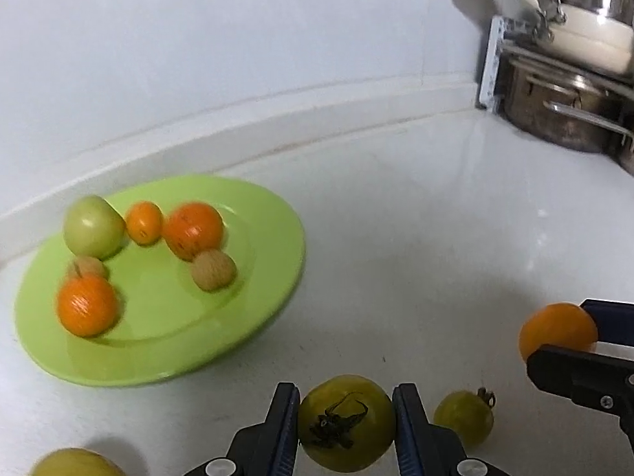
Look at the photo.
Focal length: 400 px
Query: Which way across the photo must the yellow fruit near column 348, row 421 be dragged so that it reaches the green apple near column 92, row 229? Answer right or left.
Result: left
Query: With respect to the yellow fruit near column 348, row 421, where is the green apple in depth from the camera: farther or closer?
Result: farther
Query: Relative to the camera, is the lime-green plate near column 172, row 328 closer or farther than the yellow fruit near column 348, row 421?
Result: farther
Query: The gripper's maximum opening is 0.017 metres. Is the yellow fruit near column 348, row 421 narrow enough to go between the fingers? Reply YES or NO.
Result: NO
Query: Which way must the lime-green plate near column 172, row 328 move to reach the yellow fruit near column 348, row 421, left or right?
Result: right
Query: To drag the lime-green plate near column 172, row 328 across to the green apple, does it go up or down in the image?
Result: up
